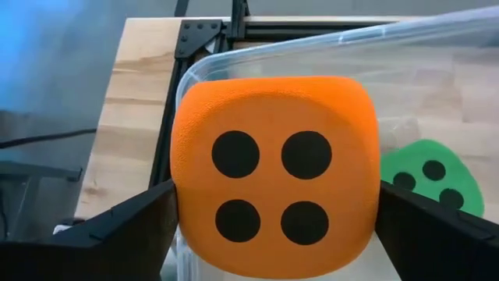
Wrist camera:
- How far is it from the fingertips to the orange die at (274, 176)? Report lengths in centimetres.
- About 2.3 centimetres from the orange die at (274, 176).
